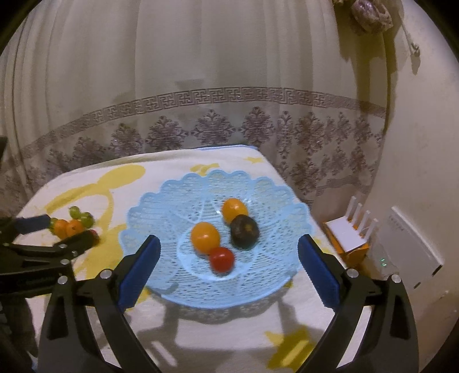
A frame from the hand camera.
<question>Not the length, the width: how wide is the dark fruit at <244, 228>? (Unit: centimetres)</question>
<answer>4cm</answer>
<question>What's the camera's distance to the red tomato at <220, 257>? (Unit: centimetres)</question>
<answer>18cm</answer>
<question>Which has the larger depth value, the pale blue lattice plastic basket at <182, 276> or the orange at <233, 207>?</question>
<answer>the orange</answer>
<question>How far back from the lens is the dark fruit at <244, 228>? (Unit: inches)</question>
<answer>8in</answer>
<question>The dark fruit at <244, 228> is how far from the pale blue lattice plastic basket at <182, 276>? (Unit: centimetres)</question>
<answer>9cm</answer>
